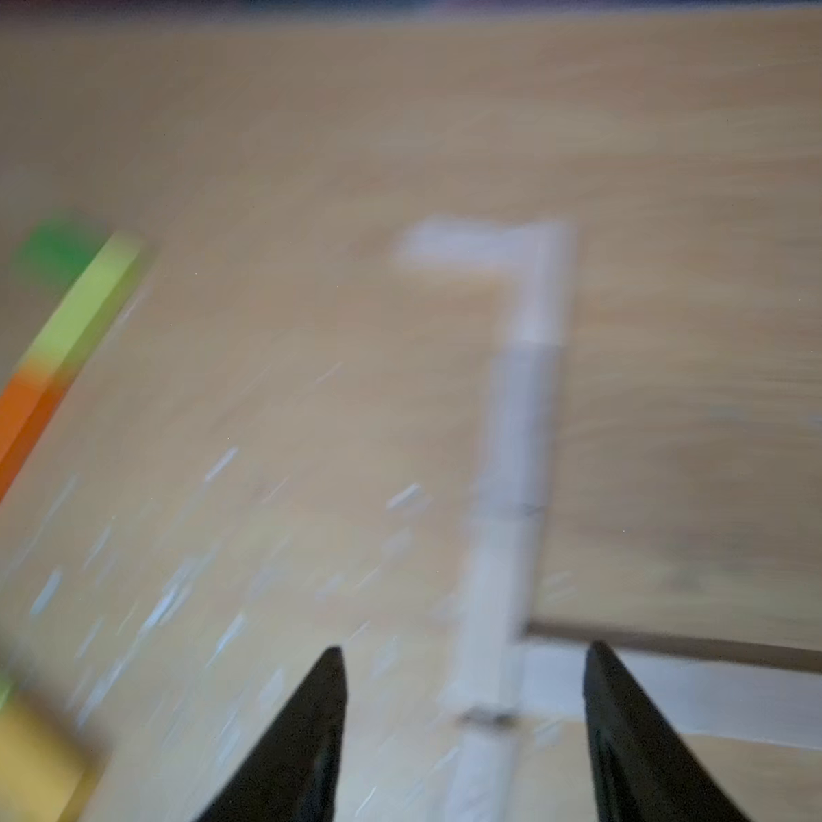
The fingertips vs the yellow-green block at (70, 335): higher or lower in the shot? The fingertips are lower in the shot.
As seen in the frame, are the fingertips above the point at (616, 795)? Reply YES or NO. YES.
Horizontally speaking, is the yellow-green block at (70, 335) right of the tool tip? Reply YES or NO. NO
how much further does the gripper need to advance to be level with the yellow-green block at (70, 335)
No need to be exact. I'd say 24 cm.
